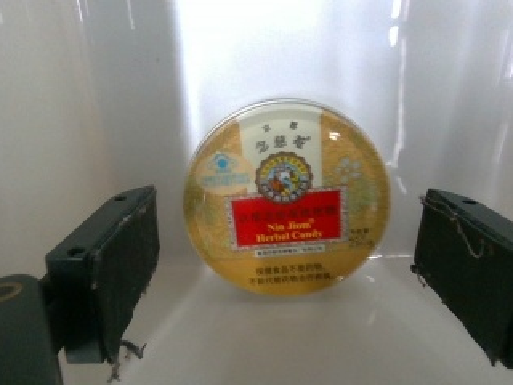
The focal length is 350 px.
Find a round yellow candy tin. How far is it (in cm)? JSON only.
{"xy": [286, 196], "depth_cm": 11.7}
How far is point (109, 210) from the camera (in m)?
0.08
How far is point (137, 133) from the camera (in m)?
0.14
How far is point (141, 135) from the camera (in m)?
0.14
